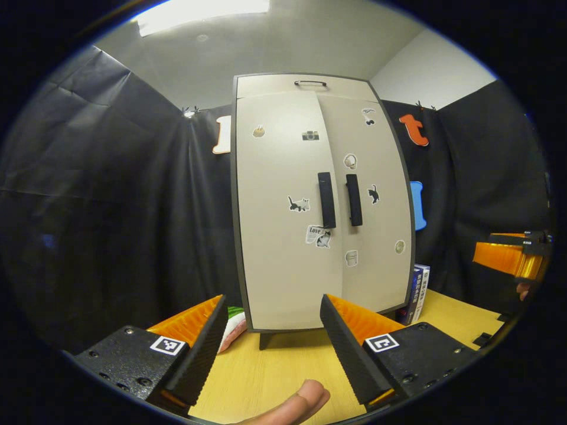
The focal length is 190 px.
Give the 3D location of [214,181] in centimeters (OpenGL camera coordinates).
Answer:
(-34.7, 18.0, -90.1)

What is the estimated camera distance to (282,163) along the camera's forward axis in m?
0.412

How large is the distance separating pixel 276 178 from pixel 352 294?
15.56 inches

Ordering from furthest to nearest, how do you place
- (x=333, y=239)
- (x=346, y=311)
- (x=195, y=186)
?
(x=195, y=186)
(x=333, y=239)
(x=346, y=311)

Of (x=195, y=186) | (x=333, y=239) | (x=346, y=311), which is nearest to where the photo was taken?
(x=346, y=311)

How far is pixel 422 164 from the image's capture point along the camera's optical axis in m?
0.900

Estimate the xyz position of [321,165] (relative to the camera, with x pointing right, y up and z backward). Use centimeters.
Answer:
(8.5, 11.7, -40.0)

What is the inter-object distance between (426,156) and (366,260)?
38.73 inches

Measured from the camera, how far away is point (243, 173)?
16.92 inches

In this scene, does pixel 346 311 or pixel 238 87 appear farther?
pixel 238 87

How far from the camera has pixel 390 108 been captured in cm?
84.7

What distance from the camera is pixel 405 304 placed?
45.4 centimetres

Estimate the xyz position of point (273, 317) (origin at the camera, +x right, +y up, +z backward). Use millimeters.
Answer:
(-22, -301, -407)

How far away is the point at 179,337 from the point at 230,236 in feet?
2.738

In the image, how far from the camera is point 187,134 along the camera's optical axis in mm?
796

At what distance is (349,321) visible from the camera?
103 millimetres

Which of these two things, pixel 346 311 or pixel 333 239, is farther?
pixel 333 239

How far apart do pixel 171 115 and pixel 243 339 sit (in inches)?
44.72

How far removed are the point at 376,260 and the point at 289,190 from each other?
0.315 m

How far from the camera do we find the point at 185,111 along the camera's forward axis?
80.8 centimetres

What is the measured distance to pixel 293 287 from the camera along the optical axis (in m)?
0.403

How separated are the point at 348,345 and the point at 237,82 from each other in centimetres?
68.6

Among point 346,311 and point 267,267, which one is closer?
point 346,311
